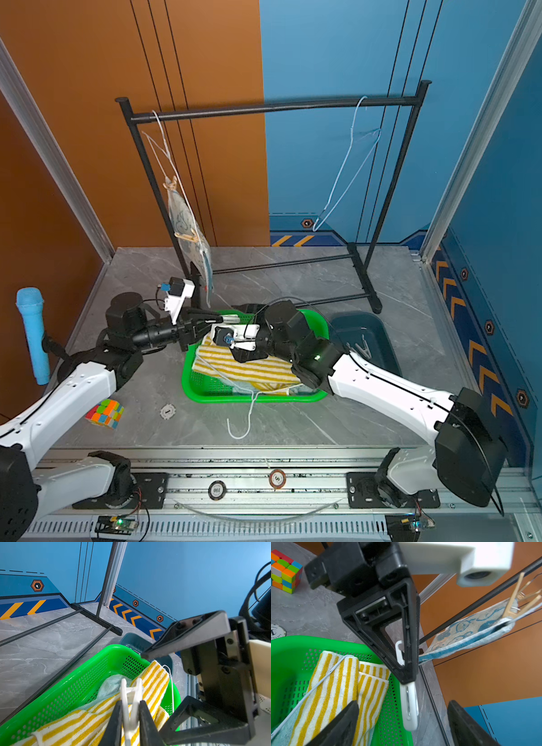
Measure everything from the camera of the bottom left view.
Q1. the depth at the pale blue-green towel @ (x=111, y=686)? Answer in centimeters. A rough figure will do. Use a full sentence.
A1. Measured from the camera, the pale blue-green towel @ (x=111, y=686) is 35 cm away.

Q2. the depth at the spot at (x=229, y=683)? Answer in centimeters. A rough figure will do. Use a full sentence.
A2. Measured from the camera, the spot at (x=229, y=683) is 12 cm away.

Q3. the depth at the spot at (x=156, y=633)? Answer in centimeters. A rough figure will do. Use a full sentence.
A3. Measured from the camera, the spot at (x=156, y=633) is 82 cm away.

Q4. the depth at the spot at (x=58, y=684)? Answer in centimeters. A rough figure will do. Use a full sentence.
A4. Measured from the camera, the spot at (x=58, y=684) is 22 cm away.

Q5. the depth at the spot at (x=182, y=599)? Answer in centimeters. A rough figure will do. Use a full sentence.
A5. Measured from the camera, the spot at (x=182, y=599) is 68 cm away.

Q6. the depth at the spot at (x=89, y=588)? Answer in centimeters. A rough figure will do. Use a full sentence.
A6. Measured from the camera, the spot at (x=89, y=588) is 68 cm away.

